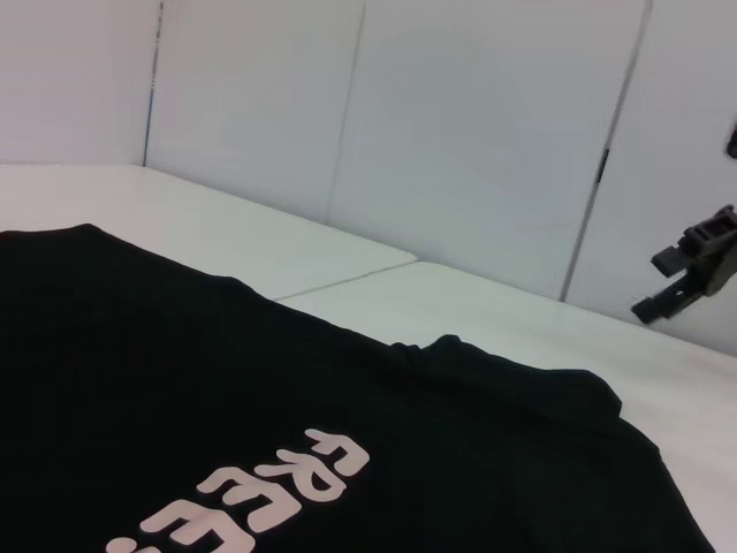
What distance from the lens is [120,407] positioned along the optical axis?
440mm

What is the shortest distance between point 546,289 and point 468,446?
491 millimetres

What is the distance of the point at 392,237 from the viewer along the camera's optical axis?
1028 millimetres

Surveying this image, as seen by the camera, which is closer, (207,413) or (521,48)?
(207,413)

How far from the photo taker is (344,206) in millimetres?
1058

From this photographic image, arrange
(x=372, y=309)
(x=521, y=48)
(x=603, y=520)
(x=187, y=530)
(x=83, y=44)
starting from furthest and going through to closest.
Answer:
(x=83, y=44), (x=521, y=48), (x=372, y=309), (x=603, y=520), (x=187, y=530)

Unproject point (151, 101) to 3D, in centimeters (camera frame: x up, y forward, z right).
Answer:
(30.5, 119.9, -35.5)

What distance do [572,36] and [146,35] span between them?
2.220ft

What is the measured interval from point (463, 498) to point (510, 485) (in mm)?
39

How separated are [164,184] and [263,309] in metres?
0.544

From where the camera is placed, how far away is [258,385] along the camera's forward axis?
504mm

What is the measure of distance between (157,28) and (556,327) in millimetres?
812

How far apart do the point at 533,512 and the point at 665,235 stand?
540 mm

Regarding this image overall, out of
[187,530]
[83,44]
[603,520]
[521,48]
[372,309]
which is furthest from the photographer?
[83,44]

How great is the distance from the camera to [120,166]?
1182 mm

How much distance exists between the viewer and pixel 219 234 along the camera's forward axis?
0.896 metres

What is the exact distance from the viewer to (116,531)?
0.332m

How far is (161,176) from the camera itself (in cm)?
117.2

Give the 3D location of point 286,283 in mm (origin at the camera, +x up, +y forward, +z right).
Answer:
(-3, 753, -80)

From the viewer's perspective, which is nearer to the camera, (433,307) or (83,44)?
(433,307)

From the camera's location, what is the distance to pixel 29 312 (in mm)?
546

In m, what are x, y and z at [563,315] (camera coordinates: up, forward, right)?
(-0.041, 0.851, 0.246)

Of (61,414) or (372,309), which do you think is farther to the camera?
(372,309)
